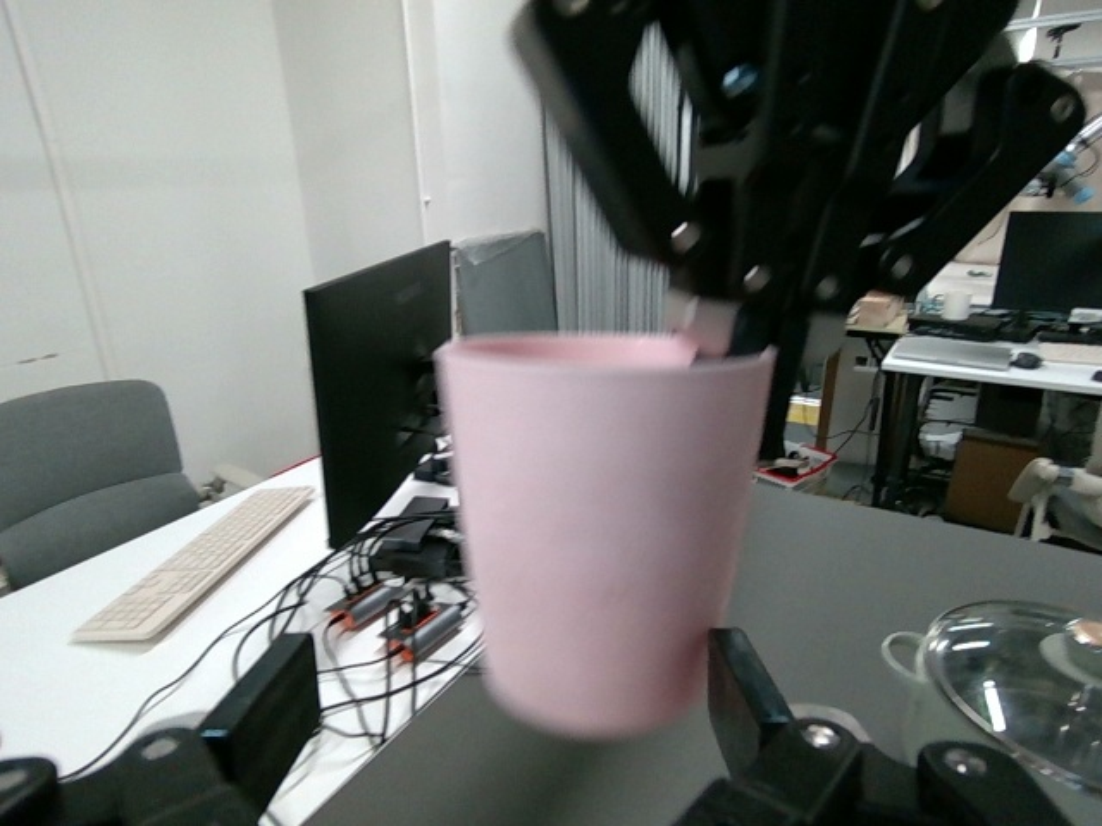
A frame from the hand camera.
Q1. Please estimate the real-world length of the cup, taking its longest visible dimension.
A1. ~4.0 inches

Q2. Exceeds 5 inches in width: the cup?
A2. no

